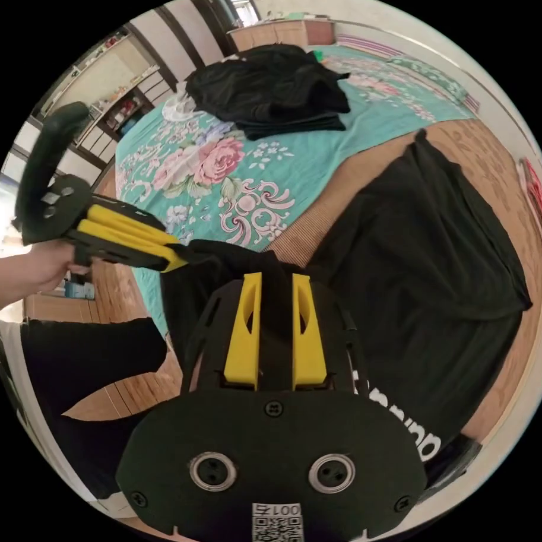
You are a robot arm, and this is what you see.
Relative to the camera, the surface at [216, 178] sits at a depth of 300 mm.
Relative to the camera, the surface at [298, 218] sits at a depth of 253 mm.
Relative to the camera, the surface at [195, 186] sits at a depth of 308 mm.
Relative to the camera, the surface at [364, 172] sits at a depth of 247 mm.
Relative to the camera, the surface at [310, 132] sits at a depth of 286 mm.
